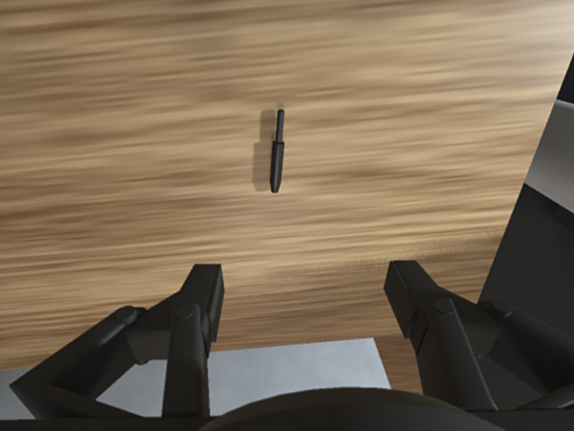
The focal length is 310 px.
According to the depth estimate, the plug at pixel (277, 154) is 0.17 metres from the camera.
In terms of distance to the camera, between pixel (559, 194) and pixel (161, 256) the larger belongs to pixel (559, 194).
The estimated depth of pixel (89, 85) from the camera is 0.15 metres.
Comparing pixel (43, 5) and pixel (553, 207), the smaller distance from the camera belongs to pixel (43, 5).
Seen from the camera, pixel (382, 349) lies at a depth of 1.25 metres.
